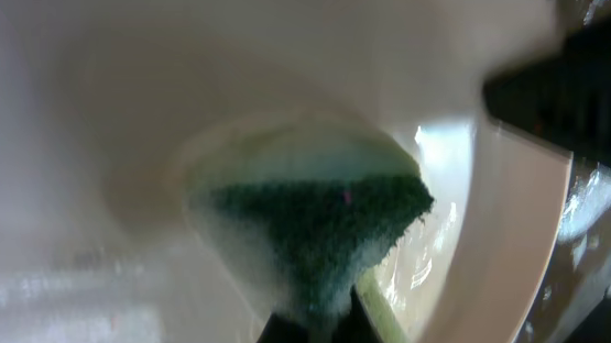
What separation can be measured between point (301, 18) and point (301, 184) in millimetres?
37

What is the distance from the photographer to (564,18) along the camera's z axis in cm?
11.1

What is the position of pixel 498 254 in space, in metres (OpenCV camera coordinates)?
(0.072, 0.031, 0.130)

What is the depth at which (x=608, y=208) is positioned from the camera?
160mm

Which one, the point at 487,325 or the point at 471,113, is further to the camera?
the point at 487,325

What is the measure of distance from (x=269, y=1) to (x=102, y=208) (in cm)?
5.5

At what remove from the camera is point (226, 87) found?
0.078m

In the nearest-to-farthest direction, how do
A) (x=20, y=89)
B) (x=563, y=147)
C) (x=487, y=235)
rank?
(x=20, y=89)
(x=563, y=147)
(x=487, y=235)

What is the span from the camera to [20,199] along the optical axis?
69 mm

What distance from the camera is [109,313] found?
3.29 inches

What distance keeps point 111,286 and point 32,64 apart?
0.158 feet

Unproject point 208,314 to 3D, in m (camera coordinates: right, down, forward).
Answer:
(-0.025, 0.038, 0.096)

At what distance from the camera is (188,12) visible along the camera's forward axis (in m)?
0.070

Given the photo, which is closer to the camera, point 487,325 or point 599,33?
point 599,33

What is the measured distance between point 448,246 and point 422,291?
0.019 meters

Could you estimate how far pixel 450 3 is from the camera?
93 millimetres

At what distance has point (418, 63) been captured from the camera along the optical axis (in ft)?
0.312

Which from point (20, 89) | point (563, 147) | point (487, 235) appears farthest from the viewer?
point (487, 235)

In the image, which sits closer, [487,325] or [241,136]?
[241,136]

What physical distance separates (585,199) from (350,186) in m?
0.134

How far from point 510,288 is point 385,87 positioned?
96mm

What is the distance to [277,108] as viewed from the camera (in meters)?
0.084

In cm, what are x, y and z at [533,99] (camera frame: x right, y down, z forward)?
(6.1, -1.9, 9.1)
